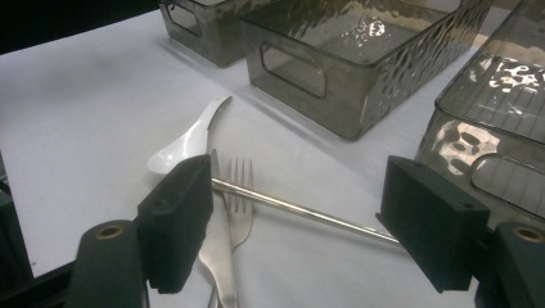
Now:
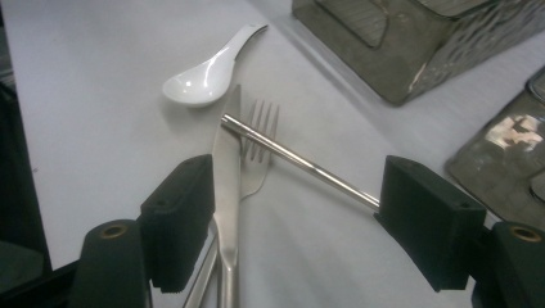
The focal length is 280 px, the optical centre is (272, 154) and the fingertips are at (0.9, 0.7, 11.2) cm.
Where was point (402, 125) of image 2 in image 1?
[362, 155]
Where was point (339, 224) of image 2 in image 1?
[326, 253]
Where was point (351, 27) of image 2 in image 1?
[300, 85]
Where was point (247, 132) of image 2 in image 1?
[228, 188]
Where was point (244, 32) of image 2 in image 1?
[212, 105]
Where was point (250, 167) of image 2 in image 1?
[235, 218]
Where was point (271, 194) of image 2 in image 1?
[259, 238]
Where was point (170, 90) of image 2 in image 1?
[154, 165]
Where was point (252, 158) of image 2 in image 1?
[236, 210]
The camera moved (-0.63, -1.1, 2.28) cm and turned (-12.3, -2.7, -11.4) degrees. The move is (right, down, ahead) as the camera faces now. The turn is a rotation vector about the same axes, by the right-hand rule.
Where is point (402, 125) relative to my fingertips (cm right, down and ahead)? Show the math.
Match in image 1: (362, 155)
Lens distortion: small
With the camera's turn undone = (362, 155) rotated by (12.3, 2.7, 11.4) degrees = (382, 114)
Disparity in x = 382 − 402 = -20 px
Pixels from centre = 382 − 272 = 110 px
Depth = (focal length × move right − pixels from centre × move ahead) ÷ disparity = (280 × (-0.63) − 110 × 2.28) ÷ (-20) = (-176.4 − 250.8) ÷ (-20) = -427.2 ÷ (-20) = 21.4 cm
Right of the camera = (x − centre x) × depth ÷ focal length = (402 − 272) × 21.4 ÷ 280 = 9.9 cm
Down from the camera = (y − centre y) × depth ÷ focal length = (125 − 154) × 21.4 ÷ 280 = -2.2 cm
Offset = (right, down, depth) − fingertips = (9.9, -2.2, 21.4) − (0.9, 0.7, 11.2) = (9.0, -2.9, 10.2) cm
Between the fingers? no
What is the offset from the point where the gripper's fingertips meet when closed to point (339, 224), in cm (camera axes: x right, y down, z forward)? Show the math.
Match in image 1: (326, 253)
Lens distortion: small
With the camera's turn undone = (326, 253) rotated by (12.3, 2.7, 11.4) degrees = (323, 200)
Disparity in y = 200 − 224 = -24 px
Pixels from centre = 200 − 154 = 46 px
Depth = (focal length × move down − pixels from centre × move ahead) ÷ disparity = (280 × (-1.1) − 46 × 2.28) ÷ (-24) = (-308 − 104.88) ÷ (-24) = -412.88 ÷ (-24) = 17.2 cm
Right of the camera = (x − centre x) × depth ÷ focal length = (339 − 272) × 17.2 ÷ 280 = 4.1 cm
Down from the camera = (y − centre y) × depth ÷ focal length = (224 − 154) × 17.2 ÷ 280 = 4.3 cm
Offset = (right, down, depth) − fingertips = (4.1, 4.3, 17.2) − (0.9, 0.7, 11.2) = (3.2, 3.6, 6.0) cm
Between the fingers? no
